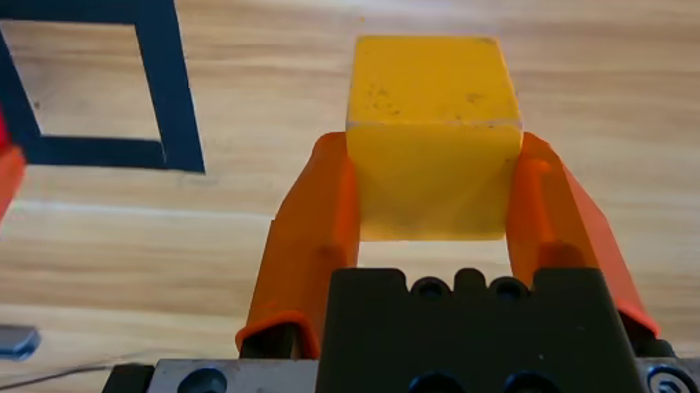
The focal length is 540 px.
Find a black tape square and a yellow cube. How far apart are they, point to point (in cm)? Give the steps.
Black tape square: pixel (140, 6), depth ≈ 23.2 cm
Yellow cube: pixel (433, 120), depth ≈ 12.5 cm
Offset across the image ≈ 13.2 cm
Depth offset = 23.2 − 12.5 = 10.7 cm
Total distance = √(offset across the image² + depth offset²) = √(13.2² + 10.7²) = 17.0 cm
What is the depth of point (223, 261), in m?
0.32
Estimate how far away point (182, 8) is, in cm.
23.2
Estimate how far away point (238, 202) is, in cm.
29.4
